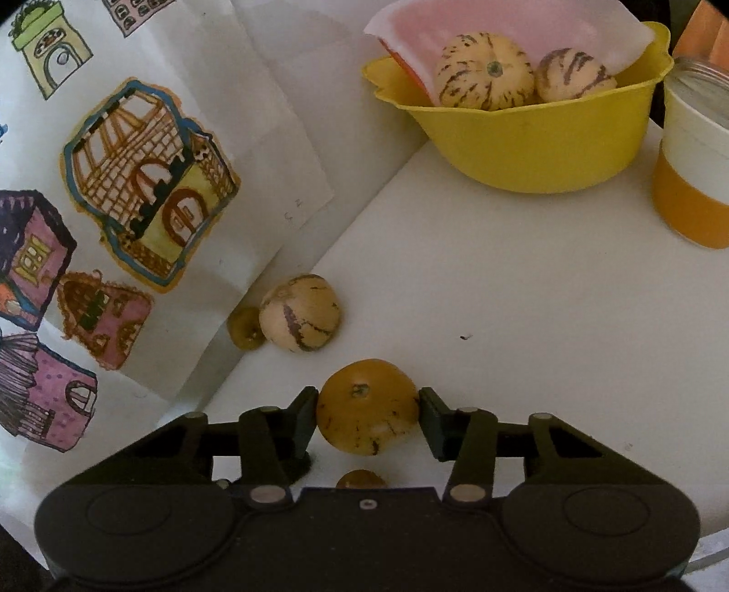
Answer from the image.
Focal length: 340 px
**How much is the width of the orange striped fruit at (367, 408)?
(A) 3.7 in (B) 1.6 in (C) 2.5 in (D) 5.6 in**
(B)

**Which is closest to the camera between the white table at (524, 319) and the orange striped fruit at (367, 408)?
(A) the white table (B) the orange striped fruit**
(B)

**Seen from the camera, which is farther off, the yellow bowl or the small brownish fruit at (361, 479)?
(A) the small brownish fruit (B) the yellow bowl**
(B)

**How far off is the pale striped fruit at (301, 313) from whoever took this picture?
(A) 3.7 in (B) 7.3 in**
(B)

